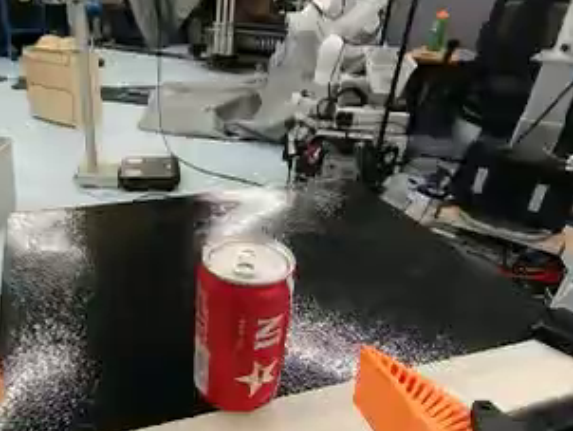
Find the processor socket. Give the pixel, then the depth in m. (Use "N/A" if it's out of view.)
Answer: N/A
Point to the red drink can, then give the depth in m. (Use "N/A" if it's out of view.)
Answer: (247, 325), 0.26m
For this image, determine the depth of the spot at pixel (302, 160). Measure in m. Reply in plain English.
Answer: 2.58m or so.
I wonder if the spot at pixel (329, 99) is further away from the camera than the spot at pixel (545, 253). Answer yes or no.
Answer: yes
